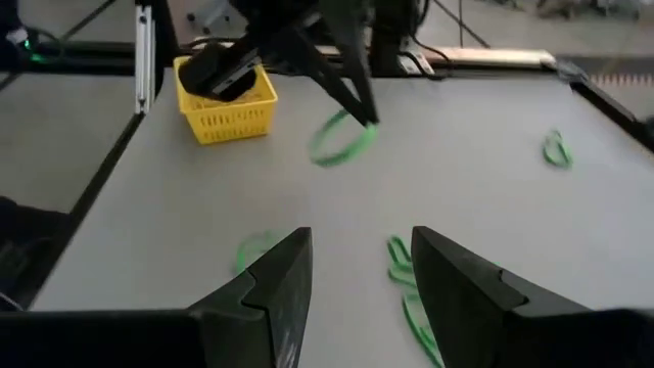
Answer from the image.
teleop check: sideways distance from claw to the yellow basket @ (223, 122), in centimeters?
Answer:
left by 14.2 centimeters
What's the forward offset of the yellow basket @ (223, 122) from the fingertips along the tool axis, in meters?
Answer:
roughly 0.308 meters
